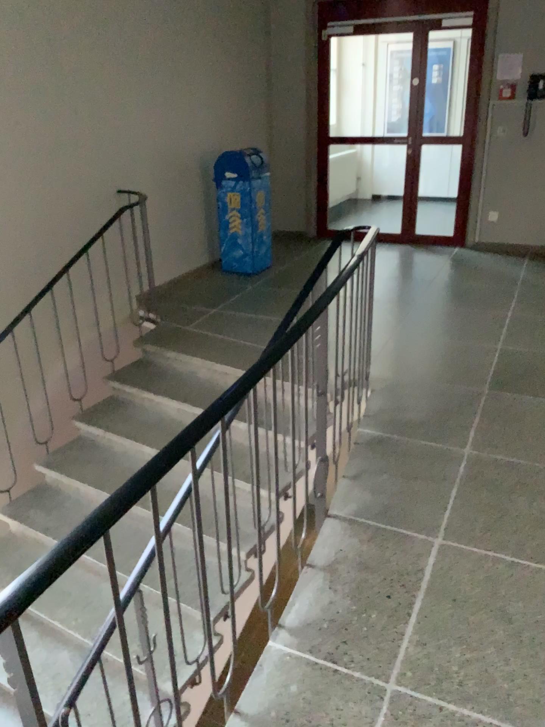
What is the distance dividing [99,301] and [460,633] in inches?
135

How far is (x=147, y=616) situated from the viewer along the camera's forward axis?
109 inches

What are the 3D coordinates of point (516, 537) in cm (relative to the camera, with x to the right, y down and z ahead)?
(92, 68, 229)

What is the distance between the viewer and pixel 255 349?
4.07 metres

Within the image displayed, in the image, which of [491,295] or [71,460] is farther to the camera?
[491,295]

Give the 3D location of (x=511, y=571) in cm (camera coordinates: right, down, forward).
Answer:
(84, 75, 213)

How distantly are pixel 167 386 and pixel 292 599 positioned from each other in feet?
7.27

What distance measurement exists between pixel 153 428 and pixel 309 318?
210 centimetres

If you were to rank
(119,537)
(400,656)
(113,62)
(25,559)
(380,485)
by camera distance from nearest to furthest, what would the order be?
1. (400,656)
2. (380,485)
3. (119,537)
4. (25,559)
5. (113,62)

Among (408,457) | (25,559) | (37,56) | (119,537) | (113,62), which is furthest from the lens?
(113,62)

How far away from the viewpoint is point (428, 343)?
407 cm

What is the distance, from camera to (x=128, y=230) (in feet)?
15.8

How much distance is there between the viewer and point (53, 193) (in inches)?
158

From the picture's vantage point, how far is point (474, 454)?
282cm

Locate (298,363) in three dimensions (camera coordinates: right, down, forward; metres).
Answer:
(0.12, 0.04, 2.72)

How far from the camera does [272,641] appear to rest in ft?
6.17

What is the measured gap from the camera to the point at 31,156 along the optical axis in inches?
149

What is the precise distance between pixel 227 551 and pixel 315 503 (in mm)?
587

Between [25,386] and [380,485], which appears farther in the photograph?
[25,386]

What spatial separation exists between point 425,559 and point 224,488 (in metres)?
0.77

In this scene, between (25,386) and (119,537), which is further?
(25,386)

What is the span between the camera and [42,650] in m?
2.97

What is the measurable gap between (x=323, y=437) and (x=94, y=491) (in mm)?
1967
